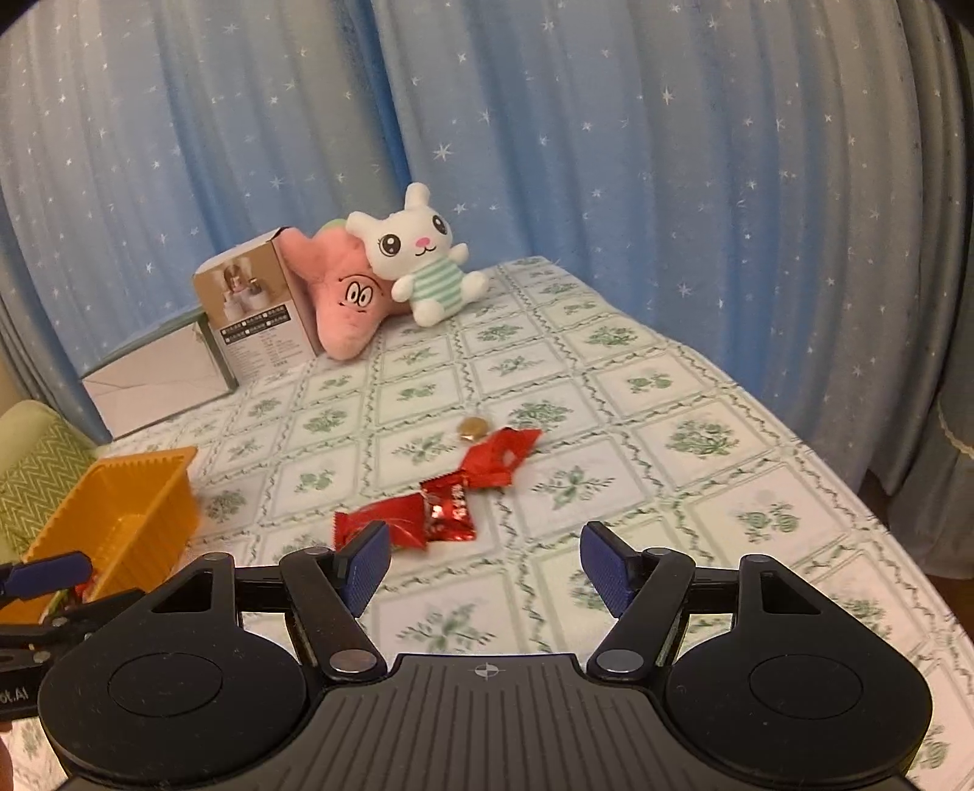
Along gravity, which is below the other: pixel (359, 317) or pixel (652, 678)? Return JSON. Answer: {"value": "pixel (359, 317)"}
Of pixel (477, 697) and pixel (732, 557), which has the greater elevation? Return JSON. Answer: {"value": "pixel (477, 697)"}
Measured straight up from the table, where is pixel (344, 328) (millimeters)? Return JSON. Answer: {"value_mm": 42}
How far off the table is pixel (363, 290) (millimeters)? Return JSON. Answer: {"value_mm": 65}
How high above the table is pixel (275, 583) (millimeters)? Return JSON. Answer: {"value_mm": 161}
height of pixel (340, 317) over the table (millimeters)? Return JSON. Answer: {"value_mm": 52}
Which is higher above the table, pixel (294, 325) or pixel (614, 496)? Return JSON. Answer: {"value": "pixel (294, 325)"}
